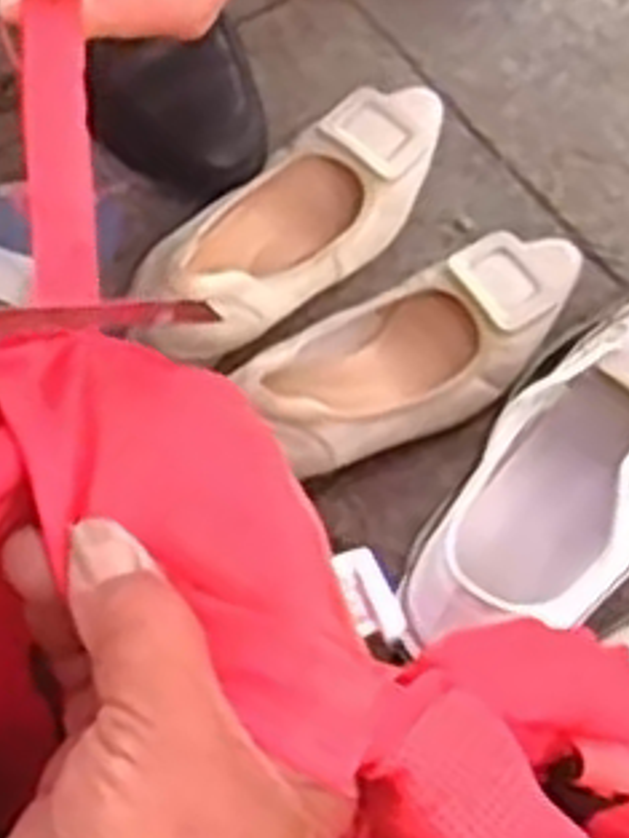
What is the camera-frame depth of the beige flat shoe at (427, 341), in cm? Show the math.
Edges: (270, 427), (583, 265)
Actual size across the line of sight ≈ 19.3 cm
Size in the image = √((583 - 270)² + (427 - 265)²) = 352 px
Focal length ≈ 1540 px
Depth = focal length × actual size / size in the image = 1540 × 19.3 / 352 = 84.4 cm
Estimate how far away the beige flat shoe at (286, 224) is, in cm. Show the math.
Edges: (140, 340), (442, 102)
Actual size across the line of sight ≈ 21.8 cm
Size in the image = √((442 - 140)² + (340 - 102)²) = 385 px
Depth = focal length × actual size / size in the image = 1540 × 21.8 / 385 = 87.2 cm
